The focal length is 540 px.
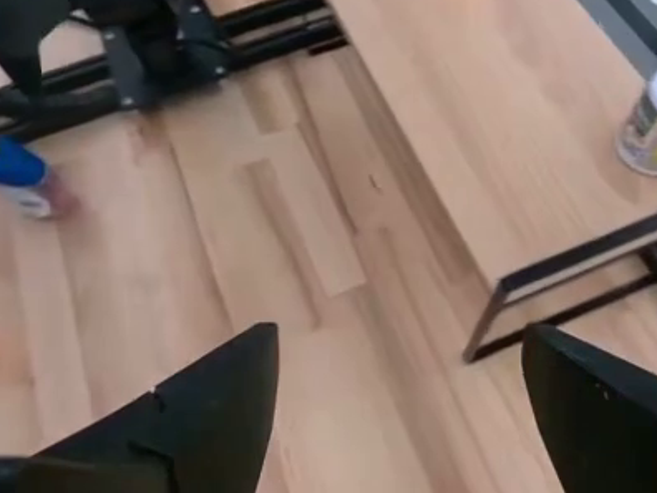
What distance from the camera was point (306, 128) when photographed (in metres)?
0.60

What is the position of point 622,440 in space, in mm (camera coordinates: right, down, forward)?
(41, 27, 72)

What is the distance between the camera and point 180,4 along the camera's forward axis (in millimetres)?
652

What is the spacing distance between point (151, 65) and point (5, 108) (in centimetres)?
15.4

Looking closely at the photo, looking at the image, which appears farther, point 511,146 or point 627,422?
point 511,146

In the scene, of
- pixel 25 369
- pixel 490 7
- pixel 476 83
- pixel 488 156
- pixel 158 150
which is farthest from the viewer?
pixel 158 150

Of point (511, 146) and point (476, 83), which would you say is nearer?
point (511, 146)

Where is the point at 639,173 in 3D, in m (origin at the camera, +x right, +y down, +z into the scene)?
(0.226, -0.053, 0.379)

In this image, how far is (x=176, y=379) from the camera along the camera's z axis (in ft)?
0.26

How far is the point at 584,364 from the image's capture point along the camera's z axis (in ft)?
0.27

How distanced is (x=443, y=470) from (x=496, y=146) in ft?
0.87

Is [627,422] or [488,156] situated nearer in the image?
[627,422]

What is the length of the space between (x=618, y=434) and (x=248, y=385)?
2.13 inches

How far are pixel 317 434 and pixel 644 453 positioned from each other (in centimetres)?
42.1

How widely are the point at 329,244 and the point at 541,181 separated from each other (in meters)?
0.22

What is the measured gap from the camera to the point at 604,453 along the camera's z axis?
0.250 ft

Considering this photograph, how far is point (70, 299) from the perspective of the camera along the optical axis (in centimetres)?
53.8

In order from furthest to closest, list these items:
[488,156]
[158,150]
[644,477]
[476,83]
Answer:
[158,150] → [476,83] → [488,156] → [644,477]

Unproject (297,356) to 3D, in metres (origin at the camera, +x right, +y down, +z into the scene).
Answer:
(-0.027, 0.100, 0.494)

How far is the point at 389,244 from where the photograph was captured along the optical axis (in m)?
0.54

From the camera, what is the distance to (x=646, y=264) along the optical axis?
0.50 metres

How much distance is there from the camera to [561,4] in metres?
0.46

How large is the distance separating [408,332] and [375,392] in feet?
0.20
